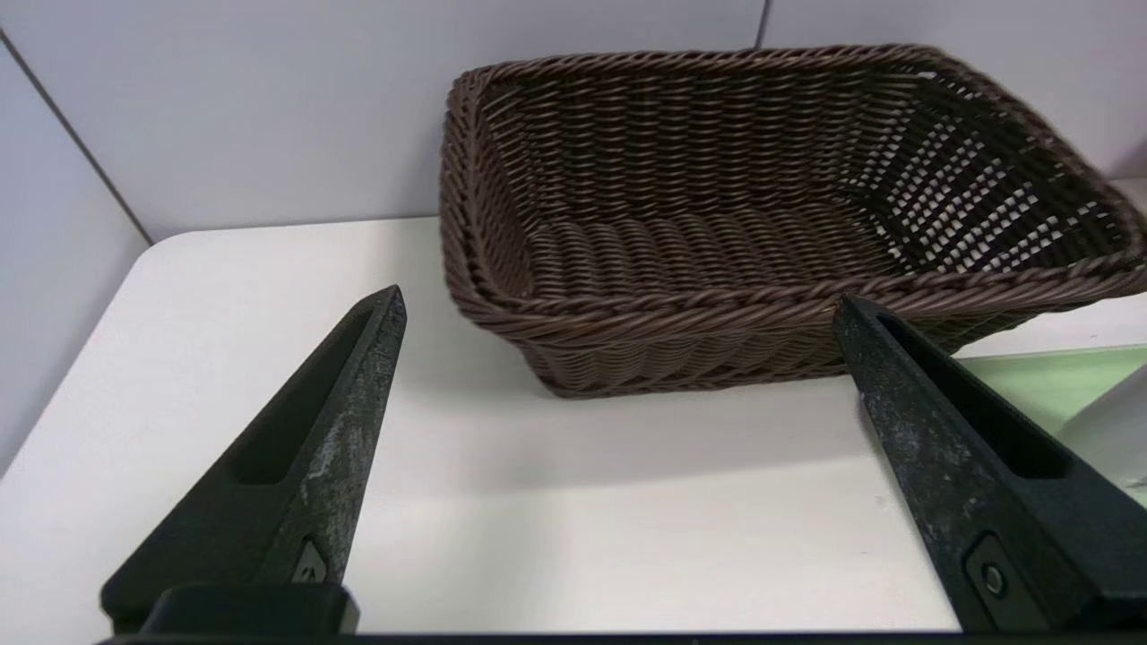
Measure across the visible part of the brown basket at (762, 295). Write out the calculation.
True span ≈ 29.5 cm
Edge pixels: (442, 237), (1113, 186)
Span in the image = √((1113 − 442)² + (237 − 186)²) = 673 px
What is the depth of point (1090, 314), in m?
0.342
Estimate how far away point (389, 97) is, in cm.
33.8
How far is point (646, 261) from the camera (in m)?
0.352
